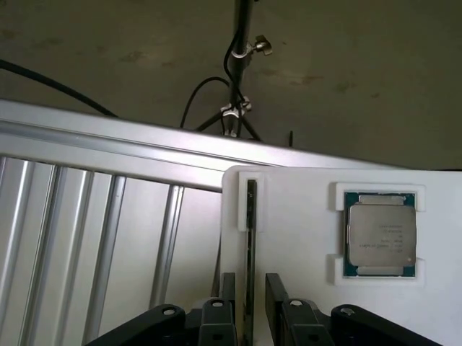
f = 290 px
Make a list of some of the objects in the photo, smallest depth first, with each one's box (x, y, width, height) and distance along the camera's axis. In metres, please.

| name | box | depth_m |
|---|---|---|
| silver CPU processor | [344, 194, 73, 82] | 0.174 |
| white plastic tray | [221, 167, 241, 178] | 0.185 |
| black tripod stand | [196, 0, 76, 141] | 0.375 |

